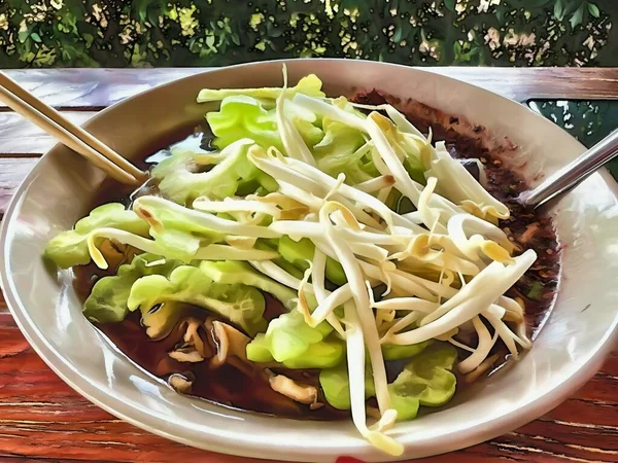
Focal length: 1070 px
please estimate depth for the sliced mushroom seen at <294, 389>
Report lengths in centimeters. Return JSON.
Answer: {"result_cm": 37.6}
